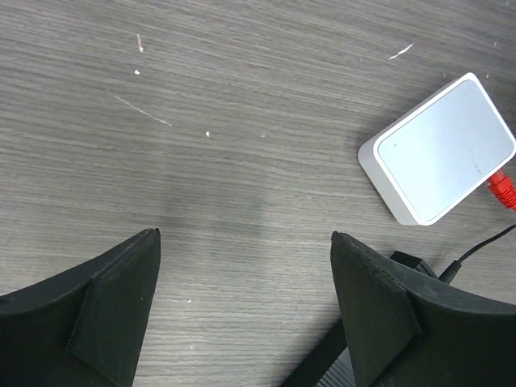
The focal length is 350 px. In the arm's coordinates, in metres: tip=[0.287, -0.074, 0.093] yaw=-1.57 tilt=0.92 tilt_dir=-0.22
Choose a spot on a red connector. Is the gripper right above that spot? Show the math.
Red connector: at (500, 182)
Going straight down, the gripper lands at: (211, 226)
Error right in the picture ≈ 0.209 m
Error up in the picture ≈ 0.031 m
Picture right, in the arm's axes = (cos(yaw), sin(yaw)) = (cos(-1.57), sin(-1.57)) = (0.001, -1.000)
Picture up, in the arm's axes = (-sin(yaw), cos(yaw)) = (1.000, 0.001)
Move = error right × picture right + error up × picture up = 0.209 × (0.001, -1.000) + 0.031 × (1.000, 0.001) = (0.031, -0.209) m
Goal = tip + move = (0.287, -0.074) + (0.031, -0.209) = (0.318, -0.283) m
Distance to move = √(0.031² + (-0.209)²) = 0.211 m
Lined up (within 0.02 m)? 0.211 ≥ 0.02, so no
